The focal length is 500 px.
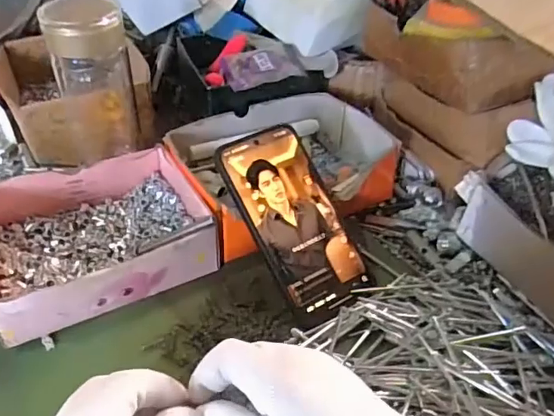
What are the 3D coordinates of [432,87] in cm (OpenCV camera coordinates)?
(14.1, -11.0, 46.6)

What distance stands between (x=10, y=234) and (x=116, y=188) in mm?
101

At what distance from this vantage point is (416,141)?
520mm

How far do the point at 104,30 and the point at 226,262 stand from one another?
219mm

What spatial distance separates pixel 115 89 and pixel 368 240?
0.918ft

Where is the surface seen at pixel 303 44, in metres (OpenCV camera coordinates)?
(0.029, -0.183, 0.565)

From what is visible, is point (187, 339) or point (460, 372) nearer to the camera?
point (460, 372)

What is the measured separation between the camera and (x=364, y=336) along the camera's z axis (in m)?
0.383

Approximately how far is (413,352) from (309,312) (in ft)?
0.266

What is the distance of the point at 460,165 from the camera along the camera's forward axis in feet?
1.578

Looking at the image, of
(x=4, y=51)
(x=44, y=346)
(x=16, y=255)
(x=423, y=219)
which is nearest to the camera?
(x=44, y=346)

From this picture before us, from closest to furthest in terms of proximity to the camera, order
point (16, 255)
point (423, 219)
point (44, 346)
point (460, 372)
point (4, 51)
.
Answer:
1. point (460, 372)
2. point (44, 346)
3. point (16, 255)
4. point (423, 219)
5. point (4, 51)

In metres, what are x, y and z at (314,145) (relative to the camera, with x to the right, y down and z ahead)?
(0.041, -0.068, 0.554)

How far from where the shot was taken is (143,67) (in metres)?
0.570

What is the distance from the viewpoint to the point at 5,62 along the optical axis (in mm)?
582

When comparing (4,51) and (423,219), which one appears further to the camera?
(4,51)

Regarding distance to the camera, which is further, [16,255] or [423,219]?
[423,219]

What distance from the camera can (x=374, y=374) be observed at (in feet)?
1.155

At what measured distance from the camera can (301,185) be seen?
0.421m

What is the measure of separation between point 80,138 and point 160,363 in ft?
0.773

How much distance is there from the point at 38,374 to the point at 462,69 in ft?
1.344

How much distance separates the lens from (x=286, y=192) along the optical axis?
1.360 feet

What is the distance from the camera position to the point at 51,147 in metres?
0.507
